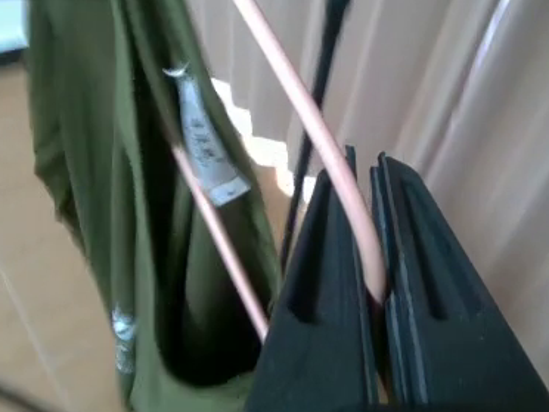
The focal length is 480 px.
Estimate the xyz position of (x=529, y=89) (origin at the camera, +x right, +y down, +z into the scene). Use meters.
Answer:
(0.360, -0.165, 0.636)

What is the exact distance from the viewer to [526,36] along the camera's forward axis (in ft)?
1.967

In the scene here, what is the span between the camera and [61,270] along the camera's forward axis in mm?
1262

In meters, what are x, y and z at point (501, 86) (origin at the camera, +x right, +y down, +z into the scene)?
(0.332, -0.175, 0.665)

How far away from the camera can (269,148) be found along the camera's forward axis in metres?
1.209

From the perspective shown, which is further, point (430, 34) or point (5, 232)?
point (5, 232)

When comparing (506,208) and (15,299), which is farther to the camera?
(15,299)

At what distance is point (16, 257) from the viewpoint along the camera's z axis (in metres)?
1.285

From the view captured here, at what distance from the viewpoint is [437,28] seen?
2.283 ft

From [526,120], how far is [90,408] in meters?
1.016

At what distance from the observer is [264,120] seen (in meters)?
1.174

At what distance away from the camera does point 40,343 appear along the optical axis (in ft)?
3.781

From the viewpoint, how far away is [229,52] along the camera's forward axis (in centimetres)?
119.0

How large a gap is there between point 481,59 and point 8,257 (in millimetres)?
1198

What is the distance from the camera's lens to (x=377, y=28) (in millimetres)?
781

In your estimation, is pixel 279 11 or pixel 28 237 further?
pixel 28 237

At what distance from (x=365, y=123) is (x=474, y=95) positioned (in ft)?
0.839

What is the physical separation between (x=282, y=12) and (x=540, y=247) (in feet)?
2.136

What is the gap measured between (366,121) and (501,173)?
0.280 m

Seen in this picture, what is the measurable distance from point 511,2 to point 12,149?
1.408 m

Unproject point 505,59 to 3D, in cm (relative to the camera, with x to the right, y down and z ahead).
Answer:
(32.6, -20.6, 63.9)
